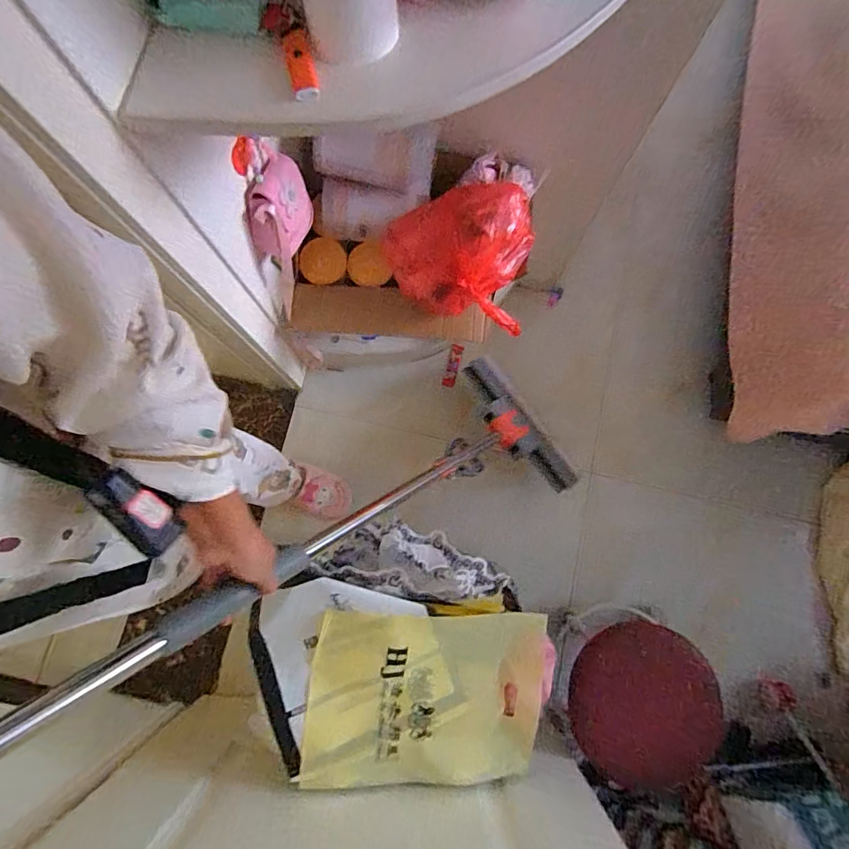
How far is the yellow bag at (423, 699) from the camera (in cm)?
75.8
